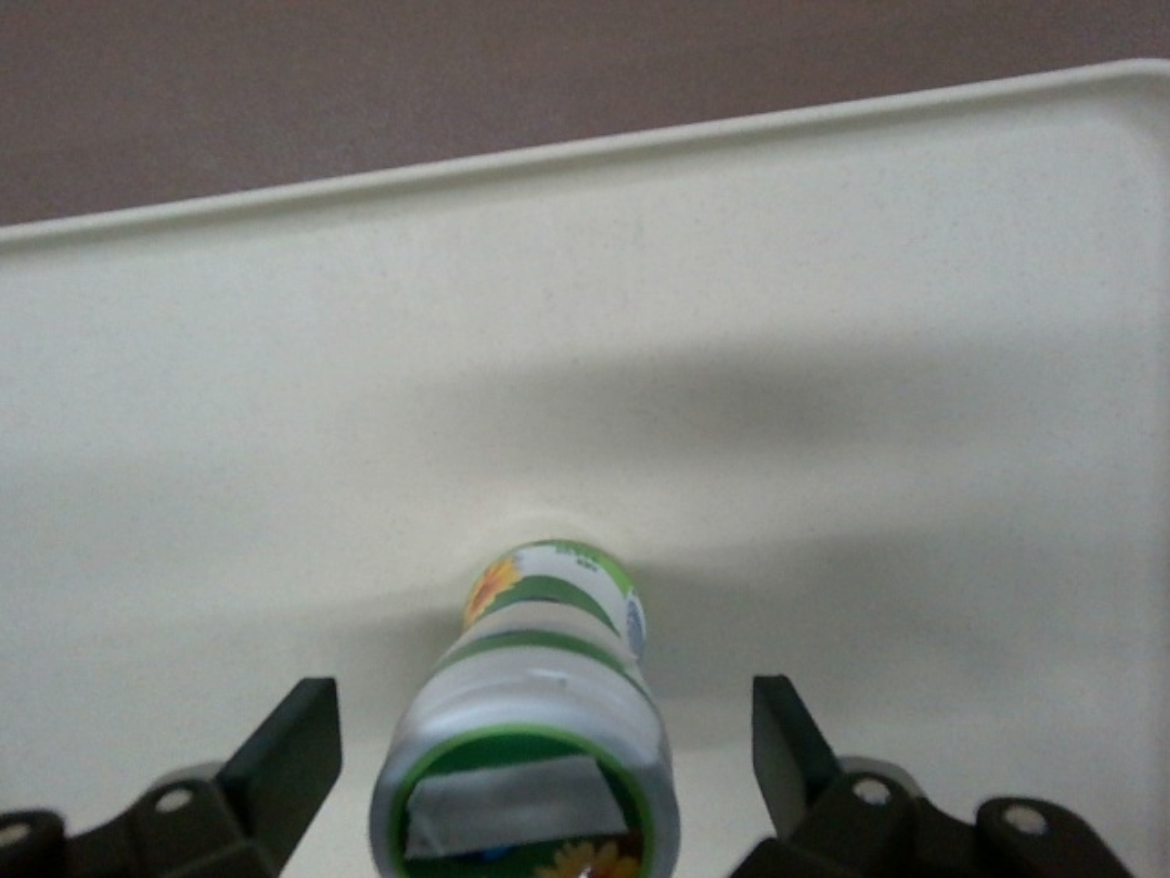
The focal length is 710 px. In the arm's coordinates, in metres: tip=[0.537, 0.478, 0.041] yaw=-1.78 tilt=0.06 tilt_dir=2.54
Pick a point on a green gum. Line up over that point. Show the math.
Green gum: at (542, 730)
Going straight down, the gripper lands at: (549, 682)
Gap right in the image ~ 0.002 m
Gap up in the image ~ 0.013 m (as if seen from straight overhead; perspective puts the point's pixel below the landing spot)
Image right, in the arm's axes = (cos(yaw), sin(yaw)) = (cos(-1.78), sin(-1.78)) = (-0.208, -0.978)
Image up, in the arm's axes = (-sin(yaw), cos(yaw)) = (0.978, -0.208)
Move = gap right * image right + gap up * image up = 0.002 * (-0.208, -0.978) + 0.013 * (0.978, -0.208) = (0.012, -0.005) m
Goal = tip + move = (0.537, 0.478) + (0.012, -0.005) = (0.549, 0.473) m
Length of the move = sqrt(0.012**2 + (-0.005)**2) = 0.013 m
Lined up to begin with (within 0.02 m)? 0.013 < 0.02, so yes
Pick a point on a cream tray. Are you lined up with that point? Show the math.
Cream tray: at (913, 366)
Going straight down, the gripper lands at: (549, 682)
Gap right in the image ~ 0.095 m
Gap up in the image ~ 0.064 m
Image right, in the arm's axes = (cos(yaw), sin(yaw)) = (cos(-1.78), sin(-1.78)) = (-0.208, -0.978)
Image up, in the arm's axes = (-sin(yaw), cos(yaw)) = (0.978, -0.208)
Move = gap right * image right + gap up * image up = 0.095 * (-0.208, -0.978) + 0.064 * (0.978, -0.208) = (0.043, -0.106) m
Goal = tip + move = (0.537, 0.478) + (0.043, -0.106) = (0.580, 0.372) m
Length of the move = sqrt(0.043**2 + (-0.106)**2) = 0.114 m
Lined up (within 0.02 m)? 0.114 >= 0.02, so no
